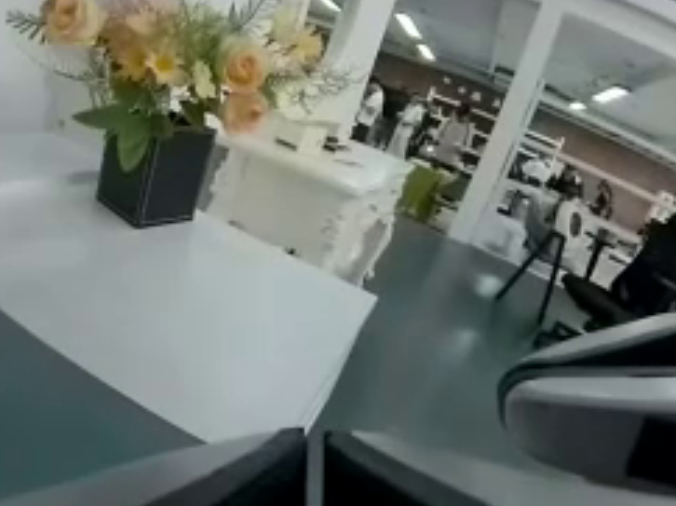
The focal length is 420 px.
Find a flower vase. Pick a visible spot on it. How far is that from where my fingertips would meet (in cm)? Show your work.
Where the fingertips would meet: at (344, 418), depth ≈ 11.0 cm
Flower vase: at (157, 174), depth ≈ 43.6 cm
Forward = object depth − fingertip depth = 43.6 − 11.0 = 32.6 cm
Right of the fingertips ≈ -17.8 cm
Down from the fingertips ≈ -10.8 cm
Straight-line distance = √(forward² + right² + down²) = √(32.6² + (-17.8)² + (-10.8)²) = 38.7 cm
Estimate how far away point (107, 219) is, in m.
0.44
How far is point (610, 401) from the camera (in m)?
0.09
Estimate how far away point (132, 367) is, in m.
0.26
